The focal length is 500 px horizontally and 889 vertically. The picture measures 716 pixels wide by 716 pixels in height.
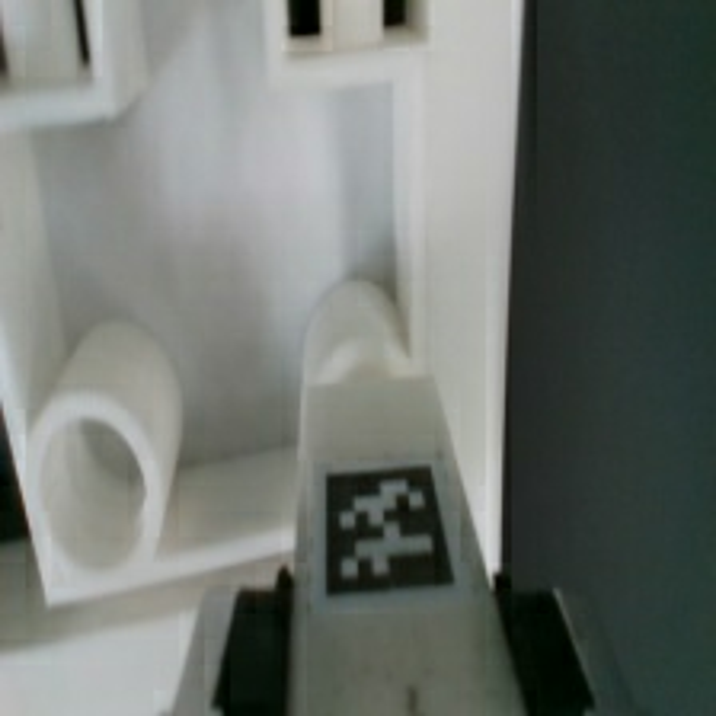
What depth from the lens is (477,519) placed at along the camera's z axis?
0.456 ft

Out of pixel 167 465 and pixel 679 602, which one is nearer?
pixel 167 465

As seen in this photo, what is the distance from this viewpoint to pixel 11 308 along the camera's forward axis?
0.386ft

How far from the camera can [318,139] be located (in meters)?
0.138

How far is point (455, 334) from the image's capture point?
0.413ft

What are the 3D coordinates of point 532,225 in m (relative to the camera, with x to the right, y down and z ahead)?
(0.051, -0.022, 0.153)

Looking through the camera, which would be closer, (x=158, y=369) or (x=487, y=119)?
(x=487, y=119)

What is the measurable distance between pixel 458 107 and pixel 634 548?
0.129m

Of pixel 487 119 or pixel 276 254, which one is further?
pixel 276 254

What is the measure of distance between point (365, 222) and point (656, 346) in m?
0.101

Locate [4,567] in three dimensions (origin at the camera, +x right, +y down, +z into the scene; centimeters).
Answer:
(-10.3, 3.5, 14.4)

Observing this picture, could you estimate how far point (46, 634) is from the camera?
134 millimetres

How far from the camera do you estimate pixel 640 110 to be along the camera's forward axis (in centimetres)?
14.8

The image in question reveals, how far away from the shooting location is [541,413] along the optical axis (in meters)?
0.169

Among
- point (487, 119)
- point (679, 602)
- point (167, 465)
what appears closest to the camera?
point (487, 119)

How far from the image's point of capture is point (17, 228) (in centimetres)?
12.2

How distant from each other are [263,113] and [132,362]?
51 mm

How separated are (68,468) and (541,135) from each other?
0.462 feet

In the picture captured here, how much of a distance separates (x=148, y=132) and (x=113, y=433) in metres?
0.051

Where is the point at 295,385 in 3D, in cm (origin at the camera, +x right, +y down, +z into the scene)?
(-2.1, 0.6, 15.3)

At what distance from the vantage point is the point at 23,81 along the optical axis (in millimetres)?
110

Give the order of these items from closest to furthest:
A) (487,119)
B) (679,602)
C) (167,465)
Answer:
(487,119), (167,465), (679,602)

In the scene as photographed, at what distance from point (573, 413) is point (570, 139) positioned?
0.053m
